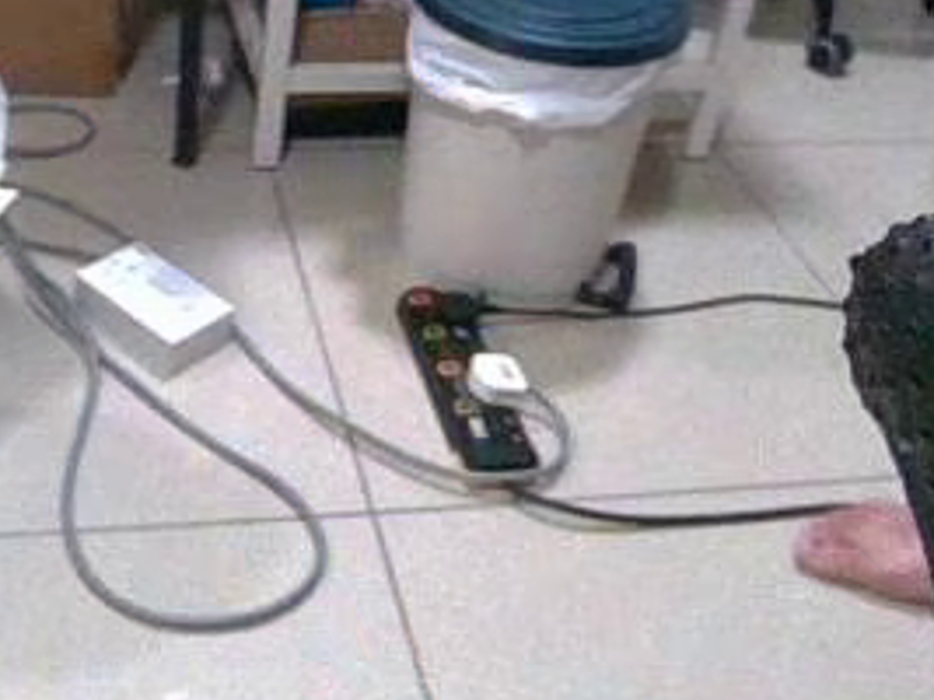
Question: Does the right half of the photo contain less or more of the white adapter than the left half?
Answer: Less

Question: Which image direction, right or left, takes a centred tool away from the white adapter?
Answer: Right

